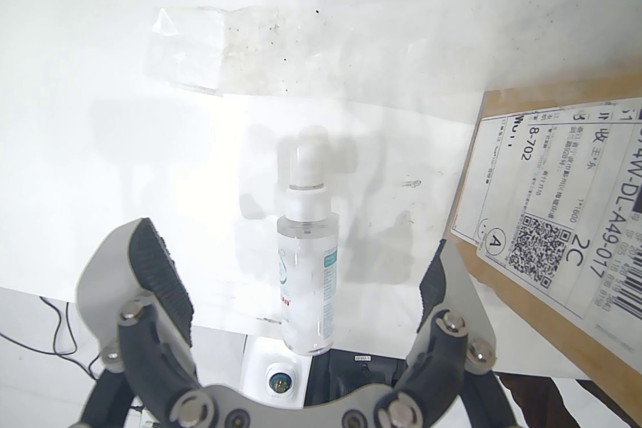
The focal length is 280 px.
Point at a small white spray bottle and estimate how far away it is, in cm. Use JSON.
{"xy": [309, 226], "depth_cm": 16.8}
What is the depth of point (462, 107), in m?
0.171
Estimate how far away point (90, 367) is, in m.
1.003
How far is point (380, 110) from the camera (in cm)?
17.2
